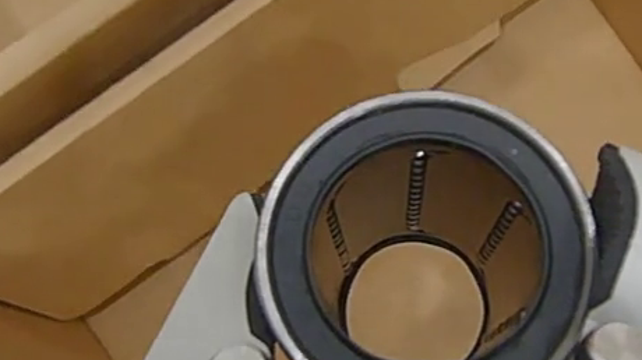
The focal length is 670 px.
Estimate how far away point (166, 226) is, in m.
0.200
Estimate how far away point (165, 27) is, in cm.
16.7
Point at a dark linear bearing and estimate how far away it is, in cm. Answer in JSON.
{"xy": [356, 189], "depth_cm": 11.0}
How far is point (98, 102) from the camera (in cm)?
15.4
